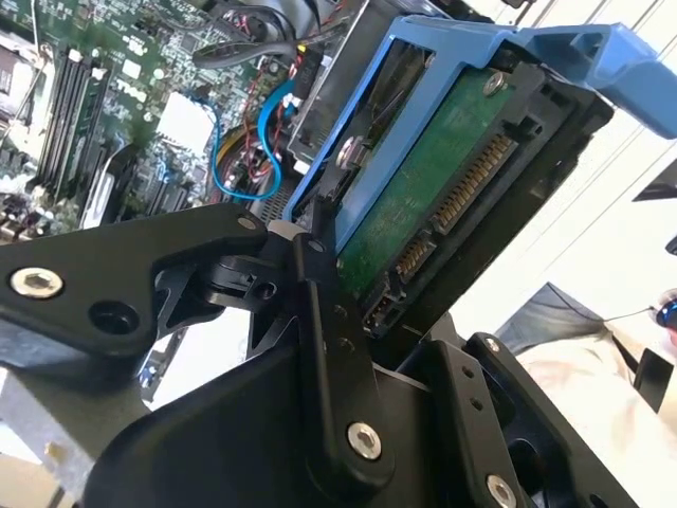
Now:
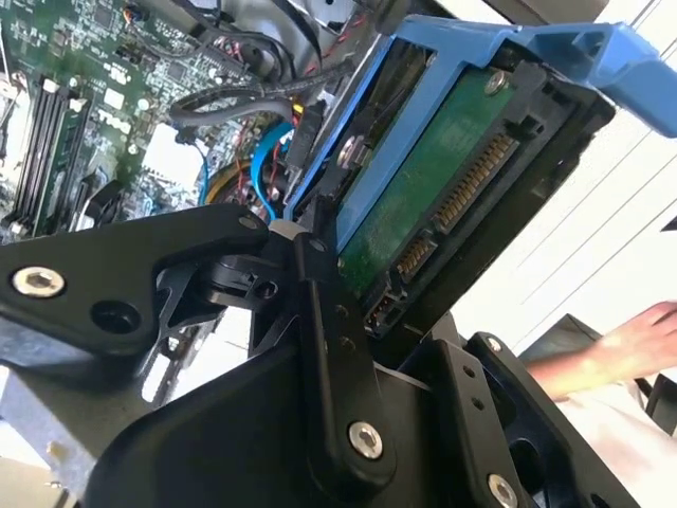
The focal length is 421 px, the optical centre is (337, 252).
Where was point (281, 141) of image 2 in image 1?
[284, 103]
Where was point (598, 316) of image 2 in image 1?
[583, 289]
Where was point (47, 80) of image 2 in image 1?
[72, 50]
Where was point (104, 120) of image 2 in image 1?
[122, 89]
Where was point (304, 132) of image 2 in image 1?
[306, 68]
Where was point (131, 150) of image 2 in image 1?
[146, 118]
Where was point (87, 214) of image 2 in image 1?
[108, 172]
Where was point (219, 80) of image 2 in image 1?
hidden
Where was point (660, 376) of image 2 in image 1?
[647, 350]
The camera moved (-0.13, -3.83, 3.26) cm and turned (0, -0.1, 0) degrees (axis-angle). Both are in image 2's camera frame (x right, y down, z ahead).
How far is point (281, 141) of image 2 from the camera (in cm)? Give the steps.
Match in image 1: (284, 103)
Lens distortion: small
With the camera's turn undone = (284, 103) rotated by (0, 0.1, 0) degrees = (285, 103)
Parallax in y = 103 − 141 = -38 px
Pixels from centre = 103 − 252 = -149 px
Depth = (focal length × move down − pixels from centre × move ahead) / parallax = (421 × (-3.83) − (-149) × 3.26) / (-38) = (-1612.43 − (-485.74)) / (-38) = -1126.69 / (-38) = 29.6 cm
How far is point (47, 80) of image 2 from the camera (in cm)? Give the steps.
Match in image 1: (72, 50)
Lens distortion: small
With the camera's turn undone = (72, 50) rotated by (0, 0.1, 0) degrees = (73, 50)
Parallax in y = 50 − 80 = -30 px
Pixels from centre = 50 − 252 = -202 px
Depth = (focal length × move down − pixels from centre × move ahead) / parallax = (421 × (-3.83) − (-202) × 3.26) / (-30) = (-1612.43 − (-658.52)) / (-30) = -953.91 / (-30) = 31.8 cm
